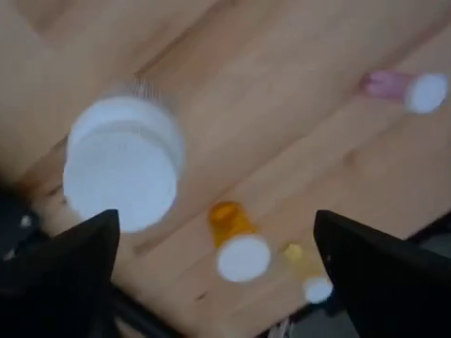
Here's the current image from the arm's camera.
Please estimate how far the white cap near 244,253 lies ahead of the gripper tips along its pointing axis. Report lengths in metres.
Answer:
0.112
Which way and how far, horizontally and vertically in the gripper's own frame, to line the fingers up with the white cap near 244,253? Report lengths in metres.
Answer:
right 0.031 and down 0.090
